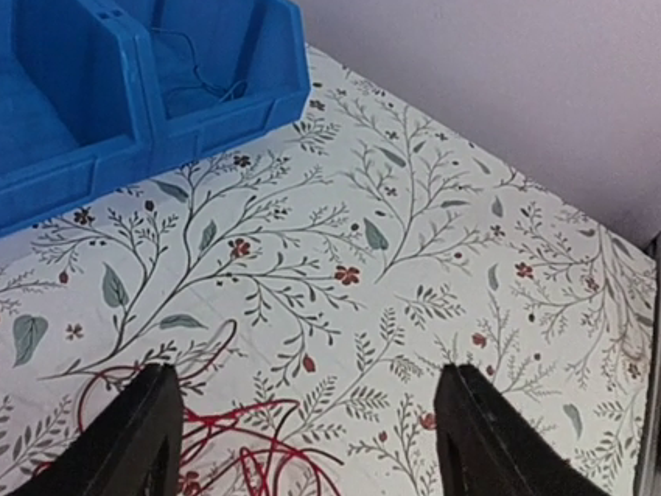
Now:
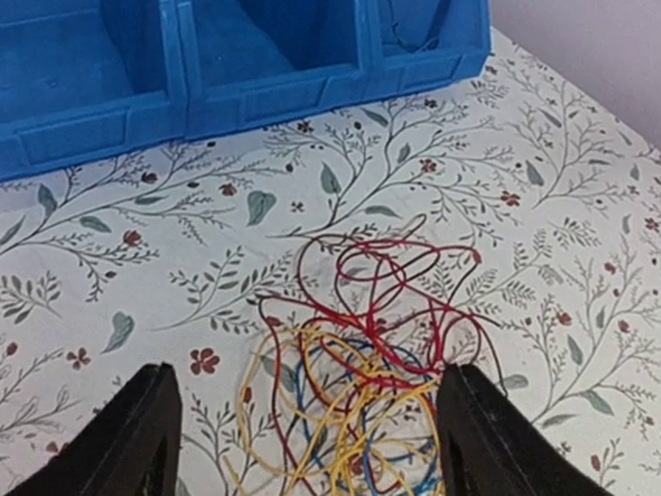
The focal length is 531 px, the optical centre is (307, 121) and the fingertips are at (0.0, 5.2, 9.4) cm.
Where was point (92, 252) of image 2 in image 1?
out of view
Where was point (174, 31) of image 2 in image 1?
out of view
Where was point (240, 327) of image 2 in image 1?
out of view
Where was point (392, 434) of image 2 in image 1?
out of view
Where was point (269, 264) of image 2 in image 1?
[45, 417]
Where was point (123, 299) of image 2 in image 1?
out of view
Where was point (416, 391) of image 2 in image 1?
out of view
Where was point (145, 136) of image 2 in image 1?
out of view
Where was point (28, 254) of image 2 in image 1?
out of view
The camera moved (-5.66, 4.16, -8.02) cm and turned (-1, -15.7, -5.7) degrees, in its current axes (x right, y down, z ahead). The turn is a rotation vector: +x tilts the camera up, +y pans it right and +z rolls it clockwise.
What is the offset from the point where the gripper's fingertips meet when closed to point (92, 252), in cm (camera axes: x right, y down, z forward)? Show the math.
In image 1: out of view, so can't triangulate
Depth ≈ 30.0 cm
Right of the camera ≈ -13.2 cm
Down from the camera ≈ 8.0 cm
Offset = (right, down, depth) - fingertips = (-13.2, 8.0, 30.0) - (0.0, 5.2, 9.4) = (-13.2, 2.8, 20.6) cm
Between the fingers? no
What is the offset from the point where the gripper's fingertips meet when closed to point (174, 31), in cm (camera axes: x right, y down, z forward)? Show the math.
In image 1: out of view, so can't triangulate
Depth ≈ 32.6 cm
Right of the camera ≈ -8.4 cm
Down from the camera ≈ -5.7 cm
Offset = (right, down, depth) - fingertips = (-8.4, -5.7, 32.6) - (0.0, 5.2, 9.4) = (-8.4, -10.9, 23.2) cm
Between the fingers? no
